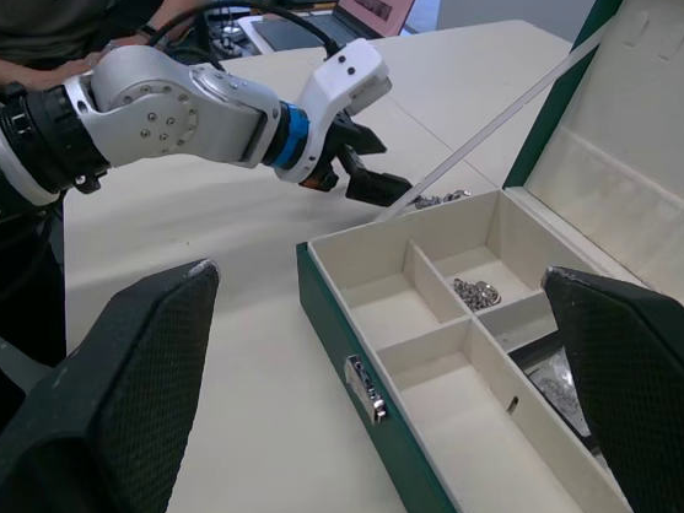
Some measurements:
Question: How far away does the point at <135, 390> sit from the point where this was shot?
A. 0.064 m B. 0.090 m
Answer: A. 0.064 m

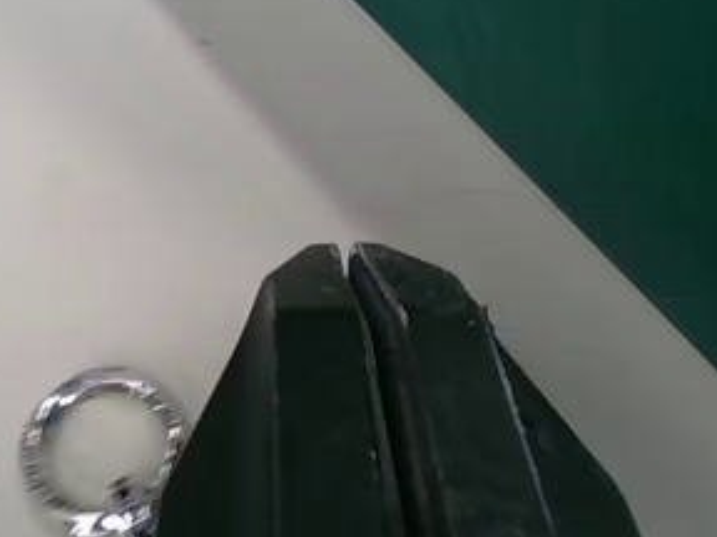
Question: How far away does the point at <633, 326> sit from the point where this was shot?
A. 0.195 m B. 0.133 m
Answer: B. 0.133 m

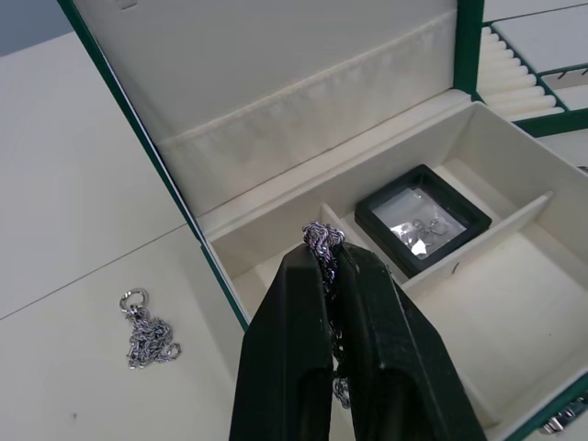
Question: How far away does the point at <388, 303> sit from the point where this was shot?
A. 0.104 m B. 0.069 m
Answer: B. 0.069 m

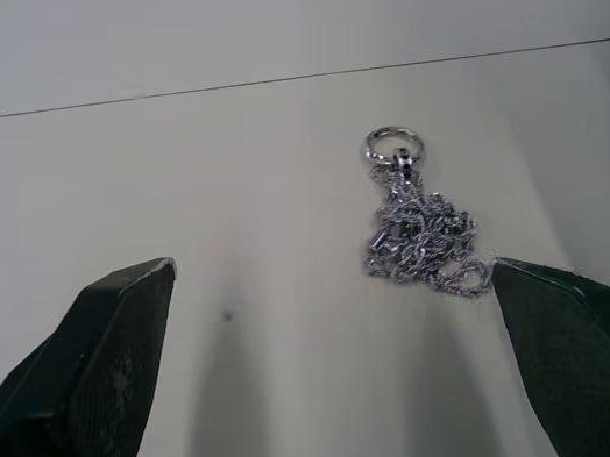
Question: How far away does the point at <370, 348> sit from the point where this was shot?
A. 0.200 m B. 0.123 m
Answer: B. 0.123 m

